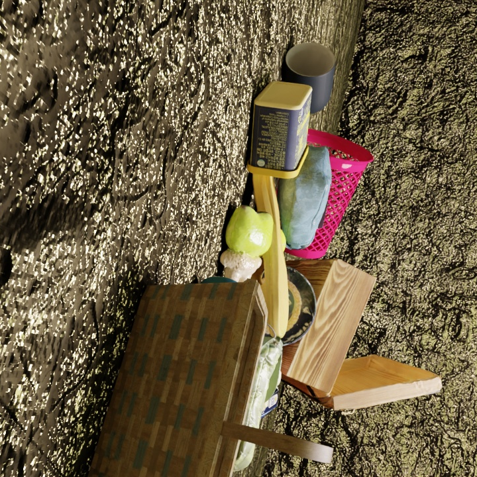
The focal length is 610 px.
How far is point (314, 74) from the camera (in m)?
1.026
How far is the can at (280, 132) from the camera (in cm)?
89.8
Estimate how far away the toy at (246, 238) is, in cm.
84.8
